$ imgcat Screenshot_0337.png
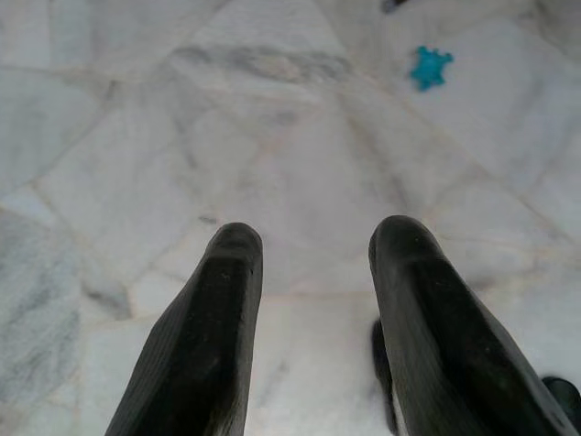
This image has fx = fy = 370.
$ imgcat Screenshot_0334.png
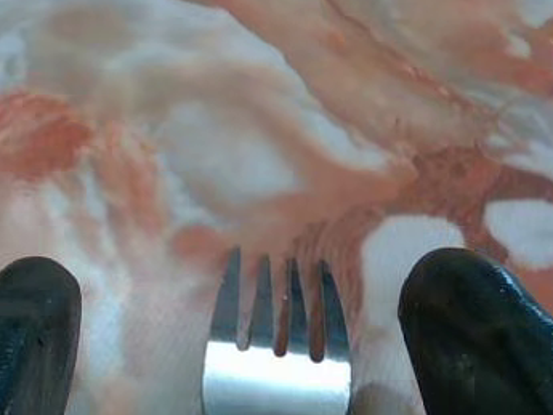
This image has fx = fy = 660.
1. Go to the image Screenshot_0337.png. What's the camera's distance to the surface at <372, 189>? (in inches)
27.5 in.
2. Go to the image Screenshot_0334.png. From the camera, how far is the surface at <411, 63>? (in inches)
8.3 in.
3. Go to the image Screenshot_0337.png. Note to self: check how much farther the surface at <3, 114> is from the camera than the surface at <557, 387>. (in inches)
10.0 in.
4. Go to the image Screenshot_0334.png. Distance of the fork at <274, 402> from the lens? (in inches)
4.3 in.
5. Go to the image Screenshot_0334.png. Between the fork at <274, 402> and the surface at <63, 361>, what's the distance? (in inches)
1.5 in.
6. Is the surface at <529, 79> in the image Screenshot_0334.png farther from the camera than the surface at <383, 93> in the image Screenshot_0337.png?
No.
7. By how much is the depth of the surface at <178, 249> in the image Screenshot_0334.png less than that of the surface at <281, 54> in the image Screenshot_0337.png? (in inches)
26.1 in.
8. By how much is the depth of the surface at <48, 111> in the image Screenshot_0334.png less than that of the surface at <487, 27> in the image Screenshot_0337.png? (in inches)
25.3 in.
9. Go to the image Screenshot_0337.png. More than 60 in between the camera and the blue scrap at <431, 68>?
No.
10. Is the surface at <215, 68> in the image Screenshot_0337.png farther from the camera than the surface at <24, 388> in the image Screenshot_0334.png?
Yes.
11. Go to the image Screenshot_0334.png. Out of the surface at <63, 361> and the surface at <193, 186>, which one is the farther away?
The surface at <193, 186>.
